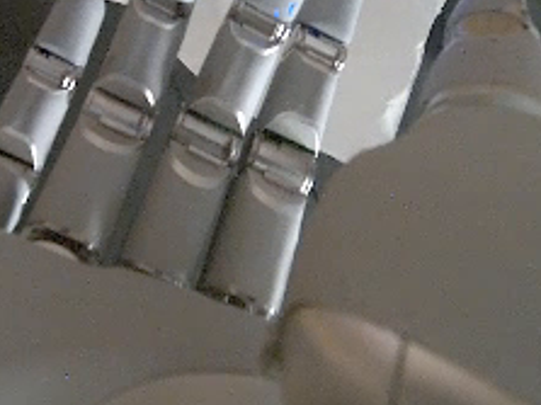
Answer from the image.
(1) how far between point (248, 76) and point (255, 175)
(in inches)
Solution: 0.8 inches
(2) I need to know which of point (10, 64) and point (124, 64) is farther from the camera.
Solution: point (10, 64)
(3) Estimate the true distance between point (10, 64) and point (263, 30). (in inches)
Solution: 17.9 inches
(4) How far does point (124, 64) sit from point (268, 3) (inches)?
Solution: 1.3 inches
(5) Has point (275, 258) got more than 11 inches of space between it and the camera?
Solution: no
